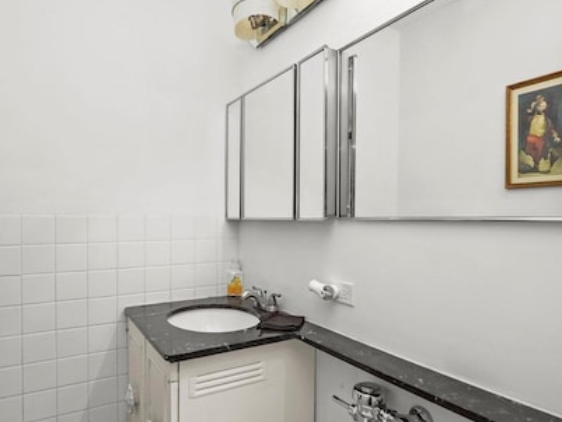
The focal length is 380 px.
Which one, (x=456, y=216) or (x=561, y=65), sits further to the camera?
(x=456, y=216)

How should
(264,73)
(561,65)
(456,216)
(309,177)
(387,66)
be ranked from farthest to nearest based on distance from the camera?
(264,73) → (309,177) → (387,66) → (456,216) → (561,65)

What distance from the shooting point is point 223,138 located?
6.63ft

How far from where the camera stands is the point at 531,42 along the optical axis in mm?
840

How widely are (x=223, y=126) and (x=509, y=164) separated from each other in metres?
1.47

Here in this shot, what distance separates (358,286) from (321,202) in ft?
1.05

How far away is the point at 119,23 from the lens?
5.76ft

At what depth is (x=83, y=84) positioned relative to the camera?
1675mm

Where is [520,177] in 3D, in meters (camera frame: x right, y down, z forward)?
(0.55, -0.08, 0.85)

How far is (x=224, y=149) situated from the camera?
2024mm

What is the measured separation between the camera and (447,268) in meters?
0.99

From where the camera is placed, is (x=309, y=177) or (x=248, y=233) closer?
(x=309, y=177)

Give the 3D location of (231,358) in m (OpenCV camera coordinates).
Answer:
(-0.16, 0.49, 1.26)

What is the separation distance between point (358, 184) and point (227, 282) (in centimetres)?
102

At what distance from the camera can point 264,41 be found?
1800 mm

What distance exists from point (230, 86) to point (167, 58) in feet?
1.12

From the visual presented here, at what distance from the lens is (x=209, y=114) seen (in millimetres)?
1975

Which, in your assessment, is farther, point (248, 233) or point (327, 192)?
point (248, 233)

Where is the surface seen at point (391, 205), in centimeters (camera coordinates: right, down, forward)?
(34, -2, 115)

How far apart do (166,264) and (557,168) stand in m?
1.59

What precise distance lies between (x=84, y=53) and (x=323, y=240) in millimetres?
1329

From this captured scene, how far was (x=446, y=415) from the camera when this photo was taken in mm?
996

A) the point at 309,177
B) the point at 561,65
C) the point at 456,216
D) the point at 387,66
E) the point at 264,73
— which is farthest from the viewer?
the point at 264,73
